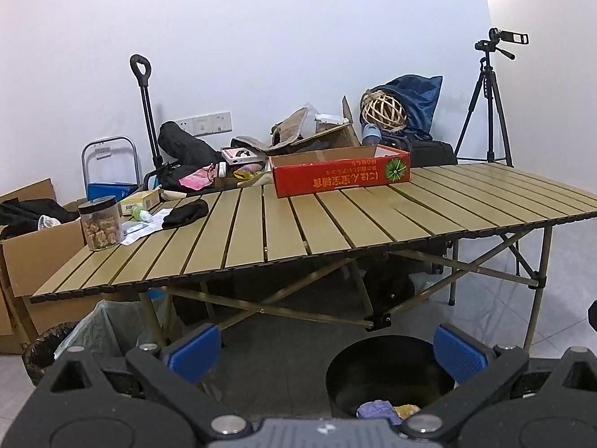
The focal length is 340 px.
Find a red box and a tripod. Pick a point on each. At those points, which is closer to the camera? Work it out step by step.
Red box: pixel (331, 169), depth: about 75.3 cm
Tripod: pixel (488, 82), depth: about 122.3 cm
Compare the depths: 75.3 < 122.3
Closer to the camera: red box
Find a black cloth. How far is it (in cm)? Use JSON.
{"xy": [182, 216], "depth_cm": 64.3}
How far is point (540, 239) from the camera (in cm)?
156.7
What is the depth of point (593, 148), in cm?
165.2
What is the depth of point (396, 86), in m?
1.32
